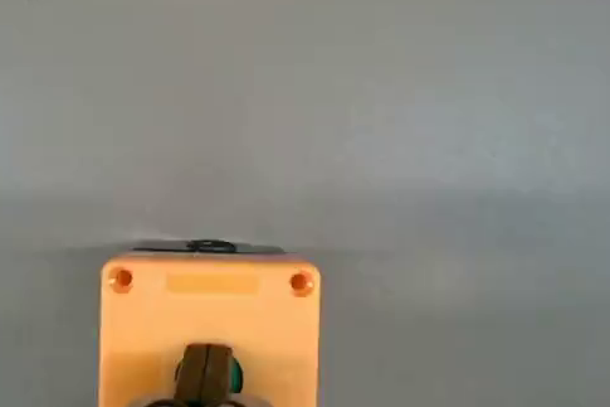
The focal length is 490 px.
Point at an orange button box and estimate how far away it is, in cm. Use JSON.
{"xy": [209, 308], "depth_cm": 17.0}
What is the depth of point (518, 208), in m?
0.236
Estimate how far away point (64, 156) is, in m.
0.223
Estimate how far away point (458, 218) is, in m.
0.235
